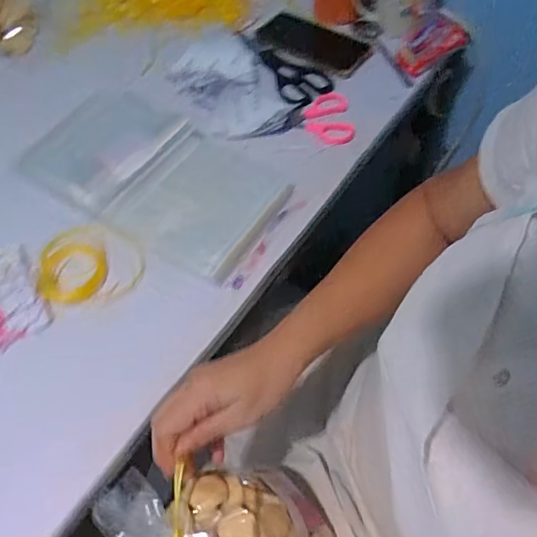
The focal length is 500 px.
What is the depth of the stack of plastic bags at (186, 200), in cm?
57.4
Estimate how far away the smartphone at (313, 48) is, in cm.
73.6
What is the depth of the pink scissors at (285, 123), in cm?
65.1
